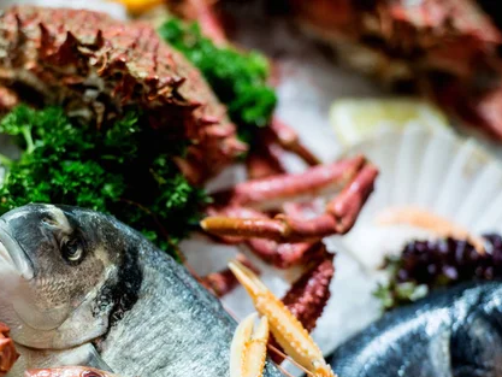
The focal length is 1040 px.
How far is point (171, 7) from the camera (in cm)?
77.7
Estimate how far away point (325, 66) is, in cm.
83.6
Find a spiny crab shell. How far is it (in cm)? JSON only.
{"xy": [111, 76], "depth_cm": 52.0}
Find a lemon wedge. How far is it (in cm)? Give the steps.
Location: (379, 115)
Opposite edges: (330, 121), (441, 111)
Apparent span = √((441 − 330)² + (121 − 111)²) = 111 px
Real span ≈ 8.4 cm
Distance from the camera = focal length × real span / apparent span = 1040 × 8.4 / 111 = 78.7 cm
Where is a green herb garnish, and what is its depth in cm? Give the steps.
Location: (96, 174)
Opposite edges: (0, 130), (207, 200)
Apparent span = √((207 − 0)² + (200 − 130)²) = 219 px
Real span ≈ 11.0 cm
Distance from the camera = focal length × real span / apparent span = 1040 × 11.0 / 219 = 52.2 cm
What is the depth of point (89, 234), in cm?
44.9
